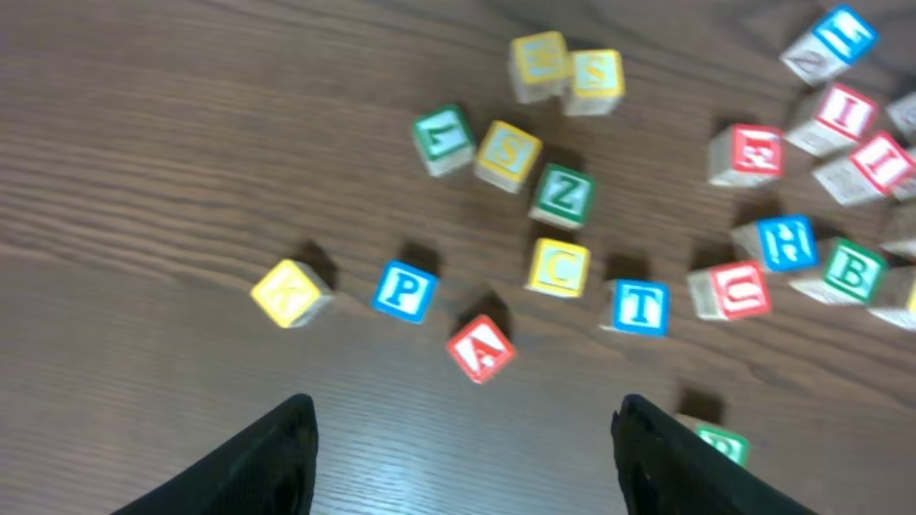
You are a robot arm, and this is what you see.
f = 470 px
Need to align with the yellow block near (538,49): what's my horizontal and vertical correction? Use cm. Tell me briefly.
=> Move 4.9 centimetres right and 6.2 centimetres up.
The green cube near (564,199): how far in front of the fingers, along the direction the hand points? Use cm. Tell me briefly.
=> Estimated 19.7 centimetres.
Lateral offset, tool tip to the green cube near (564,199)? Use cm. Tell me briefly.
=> 6.2 centimetres right, more or less.
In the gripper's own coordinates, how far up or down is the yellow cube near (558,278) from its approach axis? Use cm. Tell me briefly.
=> It's 6.0 centimetres down.
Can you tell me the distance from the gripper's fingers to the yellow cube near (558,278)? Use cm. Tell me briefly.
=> The yellow cube near (558,278) is 19.0 centimetres away.
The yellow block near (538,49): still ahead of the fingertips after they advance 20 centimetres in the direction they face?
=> Yes.
